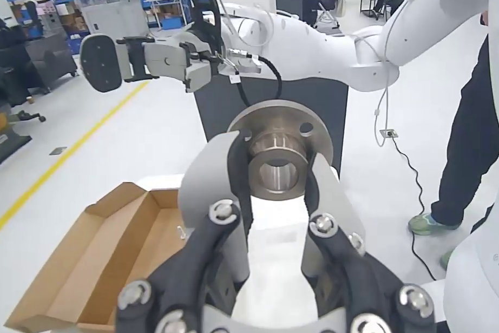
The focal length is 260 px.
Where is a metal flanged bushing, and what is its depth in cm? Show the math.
Location: (285, 130)
Edges: (267, 101), (301, 194)
Size in pixels = √((301 − 267)² + (194 − 101)²) = 99 px
Physical size ≈ 5.4 cm
Depth = focal length × physical size / size in pixels = 260 × 5.4 / 99 = 14.2 cm
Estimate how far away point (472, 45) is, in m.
3.72
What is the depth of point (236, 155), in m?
0.12
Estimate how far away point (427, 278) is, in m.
1.19
